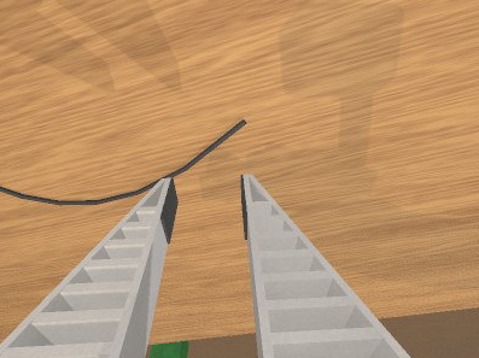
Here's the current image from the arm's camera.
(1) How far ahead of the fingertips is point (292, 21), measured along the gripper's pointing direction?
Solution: 47 mm along the approach axis.
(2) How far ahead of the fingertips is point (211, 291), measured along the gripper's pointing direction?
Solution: 55 mm along the approach axis.
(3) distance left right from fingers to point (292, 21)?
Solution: Just about 40 mm right.
